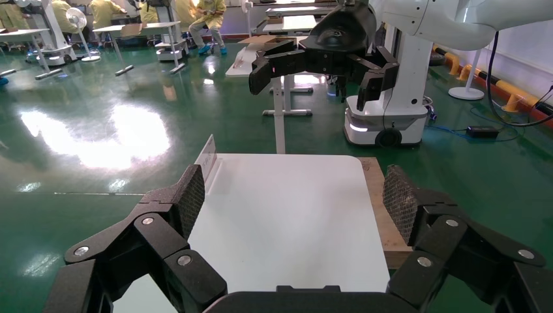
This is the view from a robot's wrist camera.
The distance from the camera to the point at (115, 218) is 181.0 cm.
